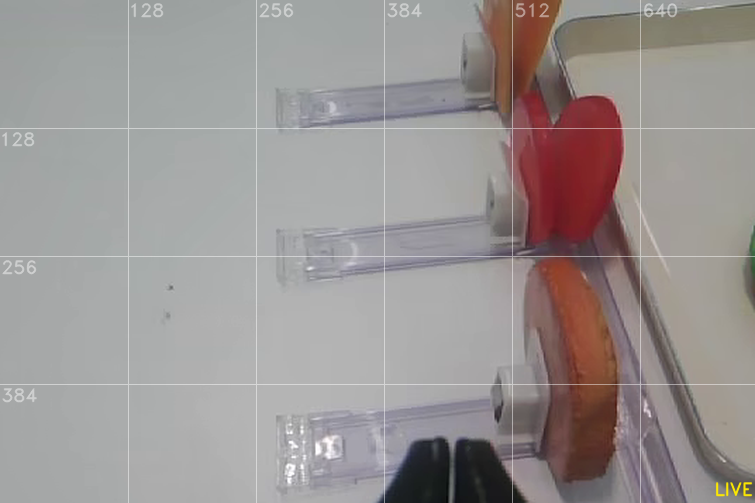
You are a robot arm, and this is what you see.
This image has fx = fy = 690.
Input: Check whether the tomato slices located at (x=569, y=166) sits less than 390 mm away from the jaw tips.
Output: yes
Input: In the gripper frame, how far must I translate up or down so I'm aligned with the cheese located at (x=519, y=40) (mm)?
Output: up 67
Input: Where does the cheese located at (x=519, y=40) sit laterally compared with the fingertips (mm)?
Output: right 48
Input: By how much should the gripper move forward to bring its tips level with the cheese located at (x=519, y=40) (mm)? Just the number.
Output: 362
